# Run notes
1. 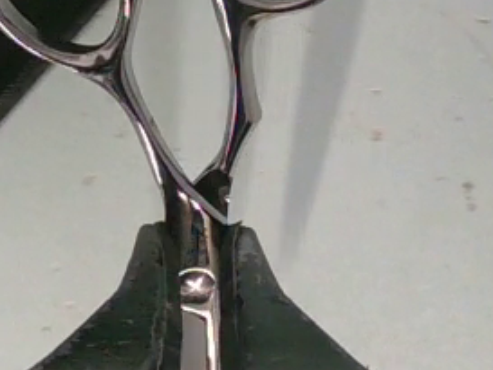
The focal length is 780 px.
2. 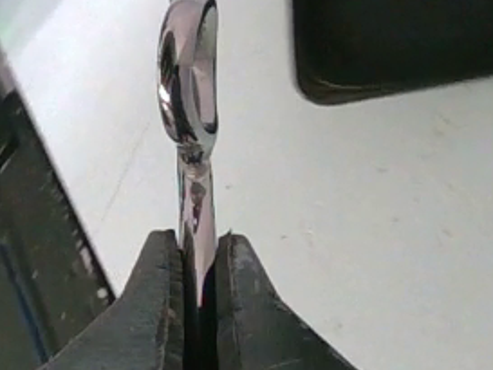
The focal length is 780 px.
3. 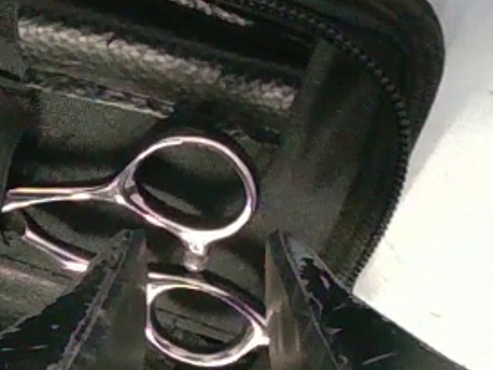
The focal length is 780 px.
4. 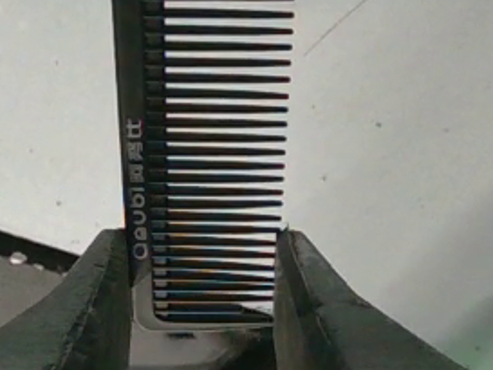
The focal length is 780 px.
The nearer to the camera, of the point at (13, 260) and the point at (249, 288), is the point at (249, 288).
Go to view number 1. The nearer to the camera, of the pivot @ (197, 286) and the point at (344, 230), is the pivot @ (197, 286).
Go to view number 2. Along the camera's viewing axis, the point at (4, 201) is 20 in out.
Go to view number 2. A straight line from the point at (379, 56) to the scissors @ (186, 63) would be 8 in long.
